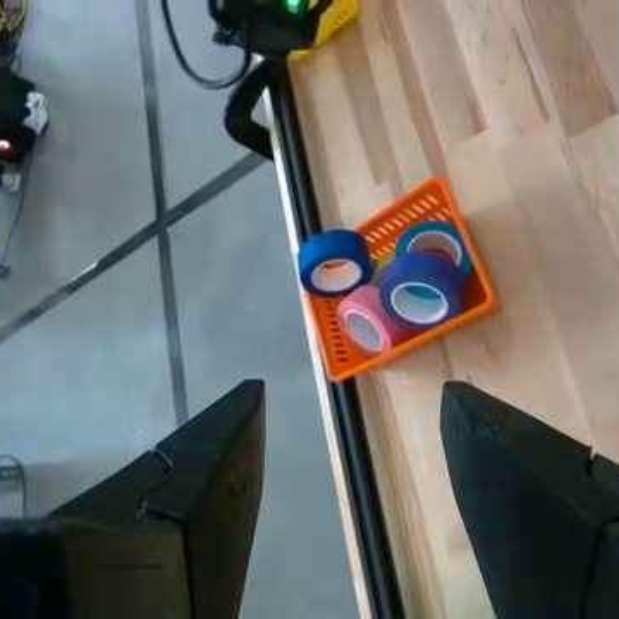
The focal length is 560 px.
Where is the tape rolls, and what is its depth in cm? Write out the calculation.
Position in the image: (391, 282)
Opposite edges: (379, 290), (463, 290)
Apparent span = 463 - 379 = 84 px
Real span ~ 6.1 cm
Depth = focal length * real span / apparent span = 560 * 6.1 / 84 = 40.7 cm
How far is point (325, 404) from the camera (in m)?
0.521
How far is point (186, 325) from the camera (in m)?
2.063
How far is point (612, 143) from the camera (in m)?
0.399
